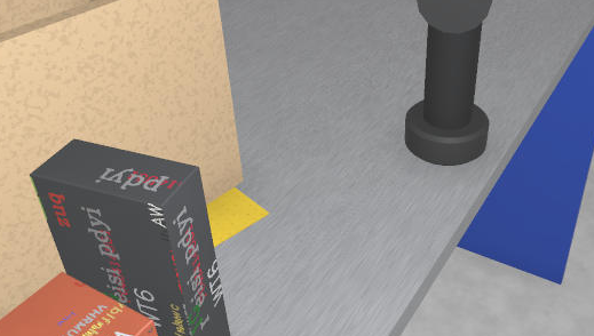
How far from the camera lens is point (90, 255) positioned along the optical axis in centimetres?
40.3

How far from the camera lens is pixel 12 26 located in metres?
0.627

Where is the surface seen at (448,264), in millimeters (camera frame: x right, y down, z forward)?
(409, 262, 1750)

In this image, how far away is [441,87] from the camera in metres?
0.621

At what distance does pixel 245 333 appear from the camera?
51.1cm

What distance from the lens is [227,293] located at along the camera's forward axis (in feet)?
1.788

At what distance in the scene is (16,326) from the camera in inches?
12.49

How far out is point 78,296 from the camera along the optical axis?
1.078ft

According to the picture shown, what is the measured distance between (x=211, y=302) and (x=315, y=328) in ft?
0.375

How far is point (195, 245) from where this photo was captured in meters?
0.390

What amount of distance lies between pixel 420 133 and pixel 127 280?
1.138 ft

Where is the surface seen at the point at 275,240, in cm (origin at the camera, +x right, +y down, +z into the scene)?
(-1.8, 6.4, 58.9)

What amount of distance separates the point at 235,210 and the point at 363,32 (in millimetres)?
400

